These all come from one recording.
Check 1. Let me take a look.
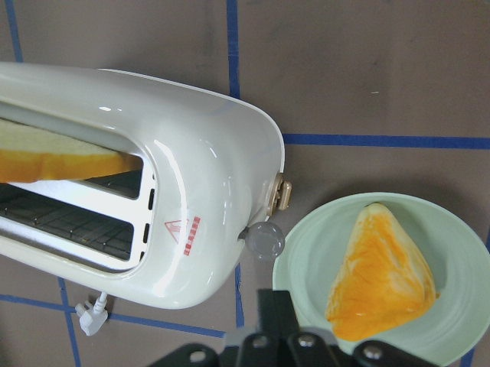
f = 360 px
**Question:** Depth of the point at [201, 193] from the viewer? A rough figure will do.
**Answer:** roughly 0.19 m

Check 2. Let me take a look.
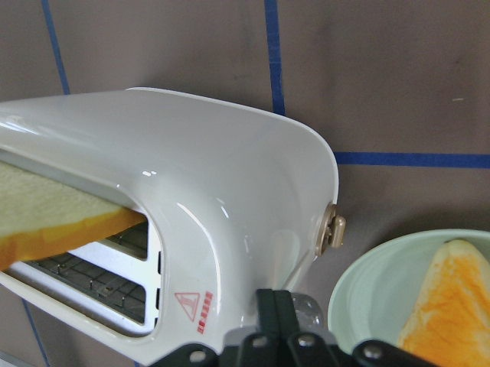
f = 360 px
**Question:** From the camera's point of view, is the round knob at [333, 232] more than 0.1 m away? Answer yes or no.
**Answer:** yes

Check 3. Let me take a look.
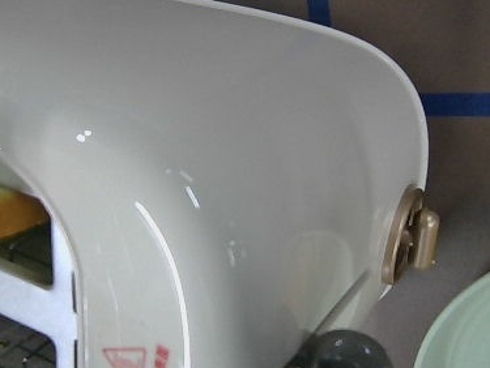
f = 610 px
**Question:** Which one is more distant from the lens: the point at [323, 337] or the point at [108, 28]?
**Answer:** the point at [108, 28]

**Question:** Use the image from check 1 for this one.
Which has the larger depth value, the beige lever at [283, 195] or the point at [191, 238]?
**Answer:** the beige lever at [283, 195]

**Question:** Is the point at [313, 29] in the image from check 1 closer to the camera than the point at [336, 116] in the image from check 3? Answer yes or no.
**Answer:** no

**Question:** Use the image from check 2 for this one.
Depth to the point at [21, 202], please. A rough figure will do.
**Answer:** roughly 0.16 m

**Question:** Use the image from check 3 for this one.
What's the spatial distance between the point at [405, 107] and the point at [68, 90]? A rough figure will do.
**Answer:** roughly 0.14 m

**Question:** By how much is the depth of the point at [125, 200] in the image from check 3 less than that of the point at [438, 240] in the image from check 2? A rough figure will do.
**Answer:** 0.12 m

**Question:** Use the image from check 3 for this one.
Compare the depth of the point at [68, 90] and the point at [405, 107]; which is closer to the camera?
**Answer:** the point at [68, 90]

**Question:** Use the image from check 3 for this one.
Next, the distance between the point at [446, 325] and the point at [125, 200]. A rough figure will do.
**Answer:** roughly 0.18 m

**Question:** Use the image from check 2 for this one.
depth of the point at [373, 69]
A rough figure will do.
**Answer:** roughly 0.25 m

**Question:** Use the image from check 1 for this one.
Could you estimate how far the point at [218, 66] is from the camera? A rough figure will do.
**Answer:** roughly 0.33 m

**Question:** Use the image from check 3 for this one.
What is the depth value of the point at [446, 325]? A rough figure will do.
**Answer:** roughly 0.26 m

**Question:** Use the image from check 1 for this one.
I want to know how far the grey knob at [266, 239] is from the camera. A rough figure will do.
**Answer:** roughly 0.21 m

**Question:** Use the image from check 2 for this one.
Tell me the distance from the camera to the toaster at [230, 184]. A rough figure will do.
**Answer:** roughly 0.16 m

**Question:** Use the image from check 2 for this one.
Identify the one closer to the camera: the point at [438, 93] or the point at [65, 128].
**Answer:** the point at [65, 128]

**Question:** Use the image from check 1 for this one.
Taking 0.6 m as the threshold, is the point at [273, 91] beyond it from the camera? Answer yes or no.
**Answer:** no

